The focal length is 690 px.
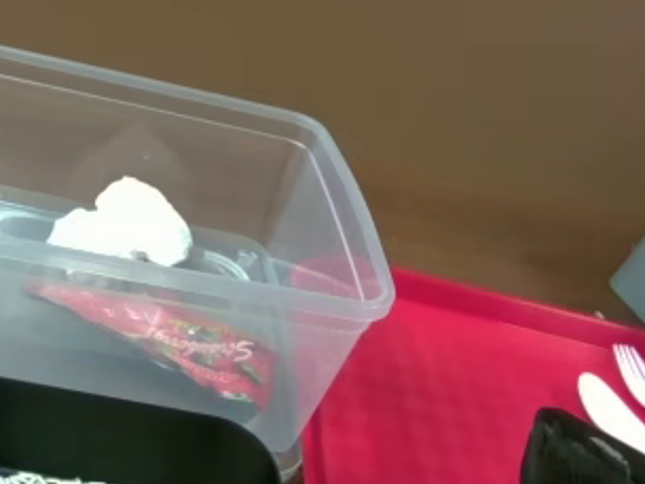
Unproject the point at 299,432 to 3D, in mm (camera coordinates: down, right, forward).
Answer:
(83, -12, 310)

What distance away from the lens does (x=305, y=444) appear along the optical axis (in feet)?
1.047

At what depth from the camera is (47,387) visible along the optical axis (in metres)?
0.252

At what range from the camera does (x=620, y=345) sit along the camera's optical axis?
0.501 m

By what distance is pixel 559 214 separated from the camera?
0.703 meters

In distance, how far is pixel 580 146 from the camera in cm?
69.4

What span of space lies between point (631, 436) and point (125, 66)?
0.446 metres

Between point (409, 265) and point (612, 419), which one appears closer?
point (612, 419)

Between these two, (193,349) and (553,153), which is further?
(553,153)

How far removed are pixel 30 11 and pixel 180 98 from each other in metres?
0.233

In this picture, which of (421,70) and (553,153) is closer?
(421,70)

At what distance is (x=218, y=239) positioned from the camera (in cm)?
44.0

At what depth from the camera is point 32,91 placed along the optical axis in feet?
1.214

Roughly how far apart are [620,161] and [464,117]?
0.169m

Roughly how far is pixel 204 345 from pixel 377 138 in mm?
417

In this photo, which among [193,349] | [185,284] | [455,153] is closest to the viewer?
[185,284]

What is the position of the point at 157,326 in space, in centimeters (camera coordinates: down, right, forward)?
(3.3, -6.4, 26.0)

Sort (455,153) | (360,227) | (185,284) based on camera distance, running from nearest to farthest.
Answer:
1. (185,284)
2. (360,227)
3. (455,153)

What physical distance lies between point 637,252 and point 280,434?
0.399 m

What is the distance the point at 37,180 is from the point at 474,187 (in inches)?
17.01

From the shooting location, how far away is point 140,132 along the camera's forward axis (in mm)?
394

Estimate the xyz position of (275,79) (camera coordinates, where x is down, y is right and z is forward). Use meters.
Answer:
(-0.143, -0.042, 0.598)

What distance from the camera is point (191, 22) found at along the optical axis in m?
0.555
